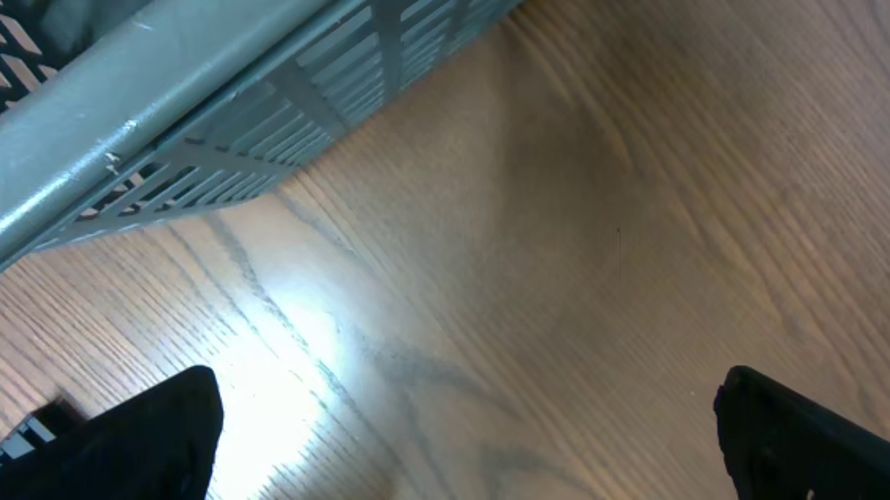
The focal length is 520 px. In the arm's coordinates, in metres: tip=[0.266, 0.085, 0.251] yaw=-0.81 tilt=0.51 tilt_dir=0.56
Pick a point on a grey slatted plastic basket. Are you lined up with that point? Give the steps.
Grey slatted plastic basket: pixel (244, 18)
Spot straight below the gripper: (419, 279)
Error right in the picture ≈ -0.037 m
Error up in the picture ≈ 0.064 m
Picture right, in the arm's axes = (cos(yaw), sin(yaw)) = (cos(-0.81), sin(-0.81)) = (0.689, -0.724)
Picture up, in the arm's axes = (-sin(yaw), cos(yaw)) = (0.724, 0.689)
Move = error right × picture right + error up × picture up = -0.037 × (0.689, -0.724) + 0.064 × (0.724, 0.689) = (0.021, 0.071) m
Target = tip + move = (0.266, 0.085) + (0.021, 0.071) = (0.287, 0.156) m
Distance to move = √(0.021² + 0.071²) = 0.074 m
Lined up (within 0.02 m)? 0.074 ≥ 0.02, so no
